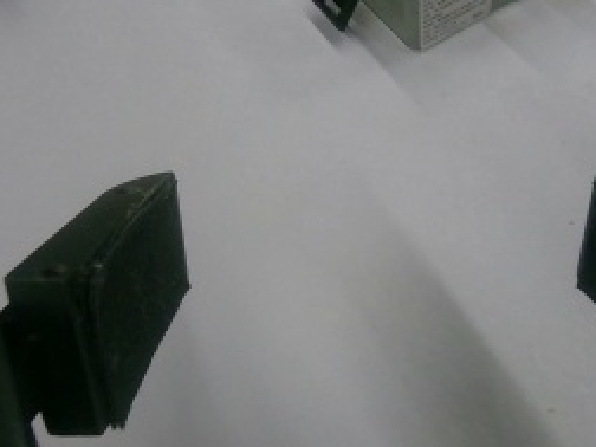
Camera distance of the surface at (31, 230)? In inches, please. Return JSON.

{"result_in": 7.9}

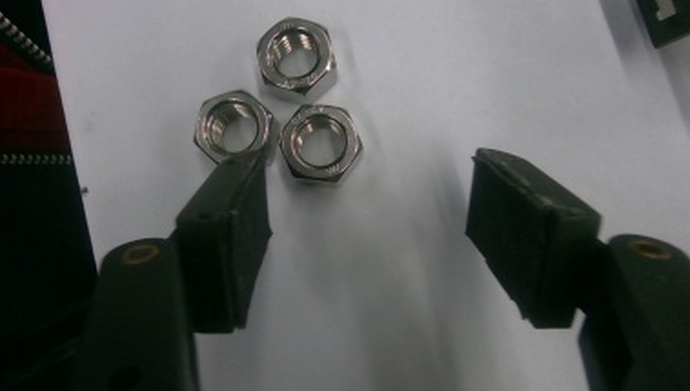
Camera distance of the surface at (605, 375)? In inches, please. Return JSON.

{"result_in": 2.5}

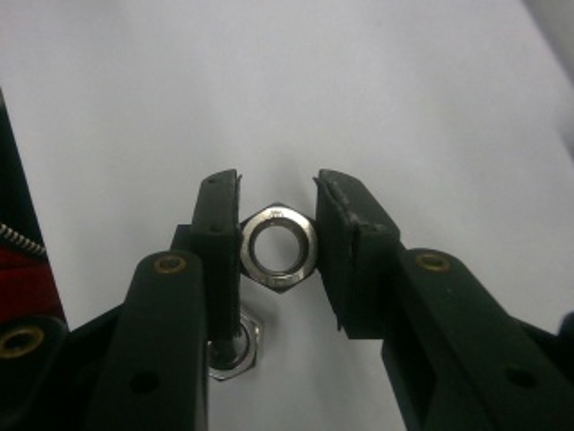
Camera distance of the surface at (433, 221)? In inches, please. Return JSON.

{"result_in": 4.9}

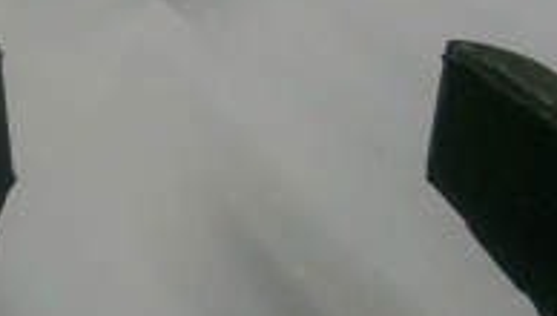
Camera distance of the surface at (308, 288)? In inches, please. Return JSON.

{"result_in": 6.5}

